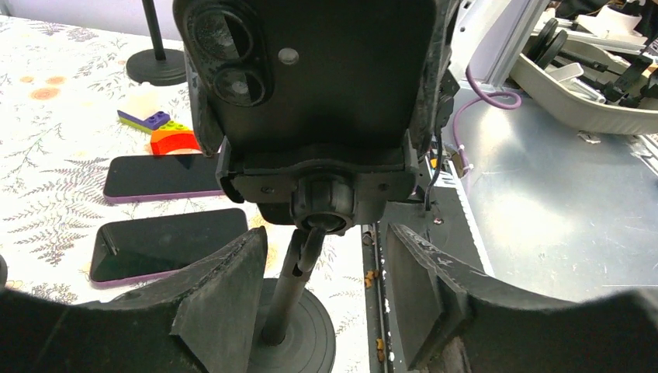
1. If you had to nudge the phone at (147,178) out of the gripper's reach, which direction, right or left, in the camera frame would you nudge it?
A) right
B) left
B) left
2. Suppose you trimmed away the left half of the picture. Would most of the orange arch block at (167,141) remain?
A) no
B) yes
A) no
